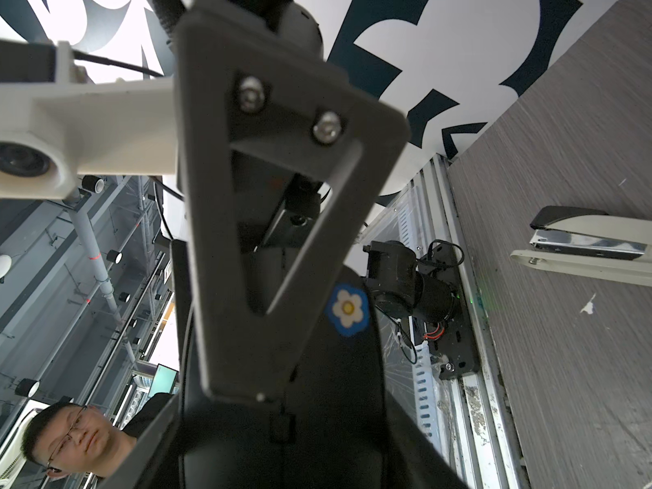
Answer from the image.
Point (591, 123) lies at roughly 365 mm from the camera.
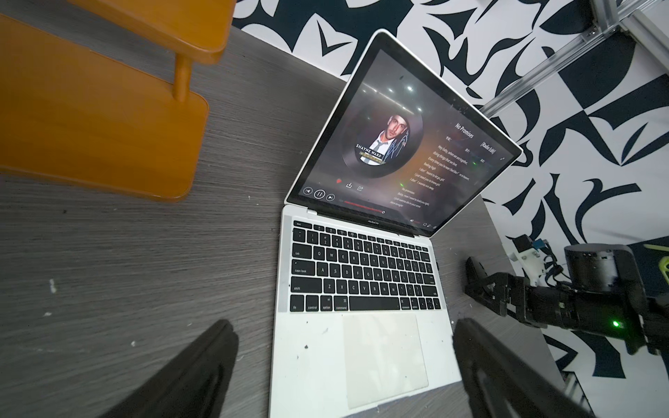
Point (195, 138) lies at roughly 259 mm from the camera.
